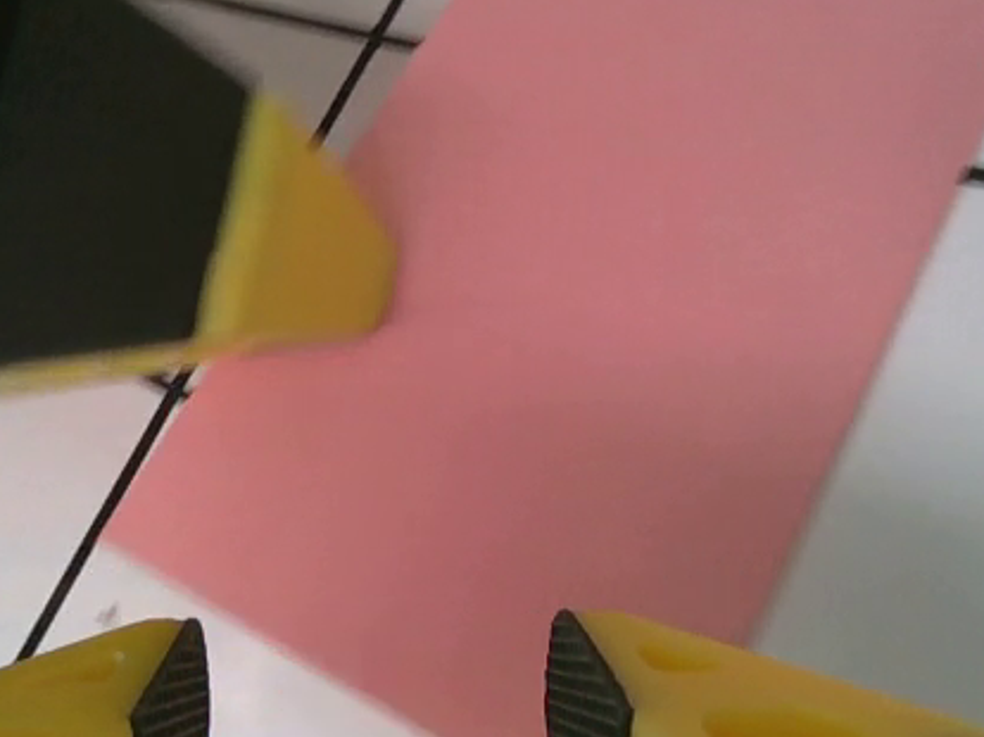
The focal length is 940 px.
The pink paper sheet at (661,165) — how much sideways and how much up or down to line up?
Move 5.9 cm right and 1.6 cm up to align with the pink paper sheet.

What's the range from the camera to the pink paper sheet?
Close to 18.8 cm.

